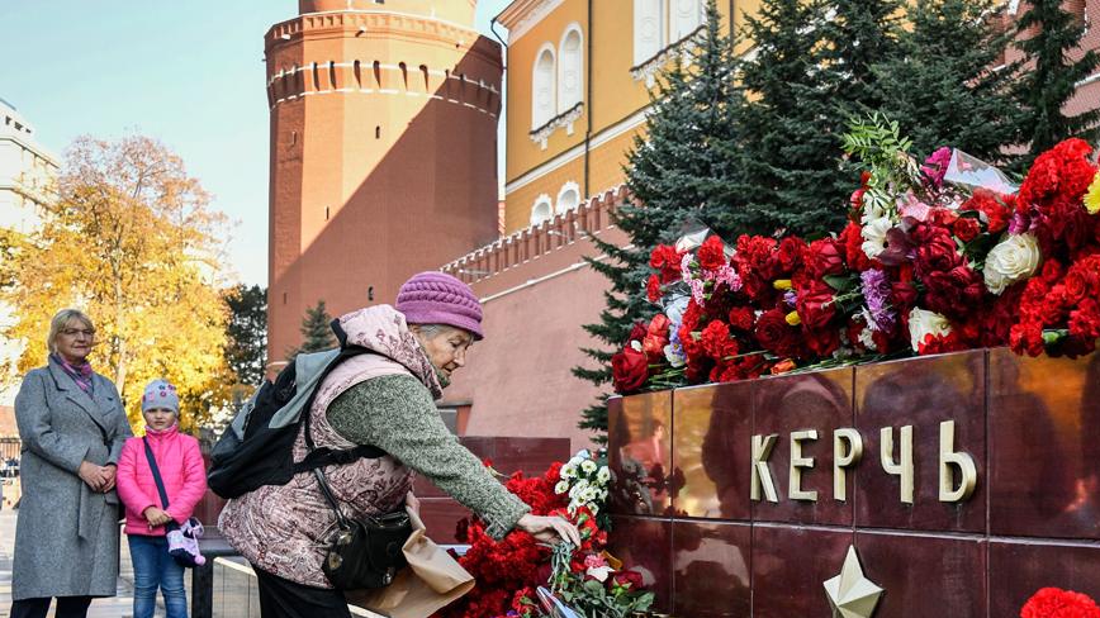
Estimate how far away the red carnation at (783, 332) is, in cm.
353.5
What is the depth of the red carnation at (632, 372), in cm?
412.9
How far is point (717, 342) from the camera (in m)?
3.770
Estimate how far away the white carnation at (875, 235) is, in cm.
316.8
